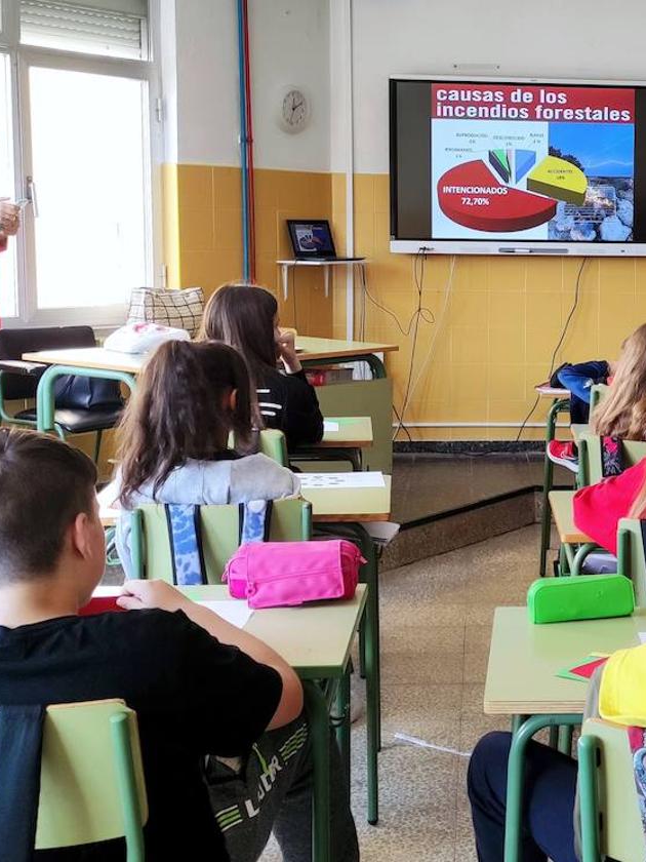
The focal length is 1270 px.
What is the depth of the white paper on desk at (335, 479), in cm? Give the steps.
Edges: (296, 477), (386, 477)
Actual size ≈ 23.9 cm
Size in the image = 386 - 296 = 90 px
Distance = focal length · actual size / size in the image = 1270 · 23.9 / 90 = 337.3 cm
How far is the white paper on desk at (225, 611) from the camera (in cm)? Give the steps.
Edges: (198, 600), (243, 627)
Actual size ≈ 9.2 cm
Size in the image = √((243 - 198)² + (627 - 600)²) = 52 px
Distance = focal length · actual size / size in the image = 1270 · 9.2 / 52 = 224.7 cm
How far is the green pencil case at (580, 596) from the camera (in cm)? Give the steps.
Edges: (526, 602), (634, 595)
Actual size ≈ 19.2 cm
Size in the image = √((634 - 526)² + (602 - 595)²) = 108 px
Distance = focal length · actual size / size in the image = 1270 · 19.2 / 108 = 225.8 cm
